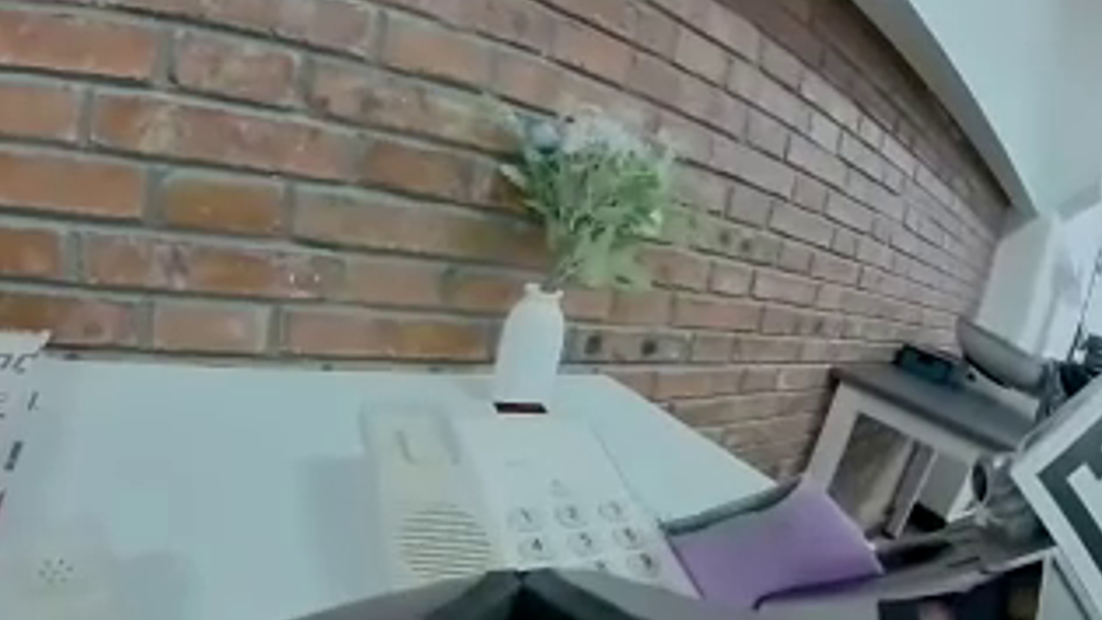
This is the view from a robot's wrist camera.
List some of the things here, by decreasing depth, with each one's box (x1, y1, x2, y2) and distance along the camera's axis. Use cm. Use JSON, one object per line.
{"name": "white flower vase", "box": [490, 284, 567, 406], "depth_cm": 50.8}
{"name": "green flower bouquet", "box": [500, 112, 679, 291], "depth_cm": 49.9}
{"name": "white telephone", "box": [364, 406, 696, 595], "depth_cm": 27.4}
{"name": "purple folder", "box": [665, 480, 878, 609], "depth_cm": 21.4}

